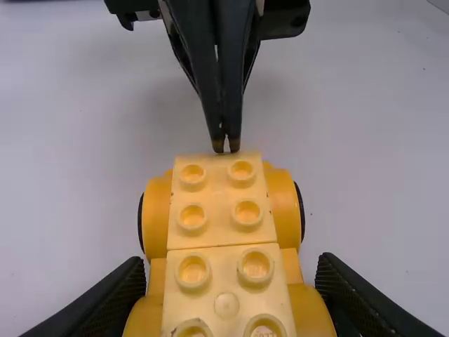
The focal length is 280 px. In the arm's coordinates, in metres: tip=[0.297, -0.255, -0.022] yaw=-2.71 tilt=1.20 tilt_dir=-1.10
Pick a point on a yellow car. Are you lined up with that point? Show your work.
Yellow car: at (222, 232)
Going straight down, the gripper lands at: (231, 270)
Gap right in the picture ~ -0.001 m
Gap up in the picture ~ 0.003 m
Picture right, in the arm's axes = (cos(yaw), sin(yaw)) = (cos(-2.71), sin(-2.71)) = (-0.908, -0.418)
Picture up, in the arm's axes = (-sin(yaw), cos(yaw)) = (0.418, -0.908)
Move = gap right * picture right + gap up * picture up = -0.001 * (-0.908, -0.418) + 0.003 * (0.418, -0.908) = (0.002, -0.002) m
Target = tip + move = (0.297, -0.255) + (0.002, -0.002) = (0.299, -0.257) m
Distance to move = sqrt(0.002**2 + (-0.002)**2) = 0.003 m
Lined up (within 0.02 m)? 0.003 < 0.02, so yes
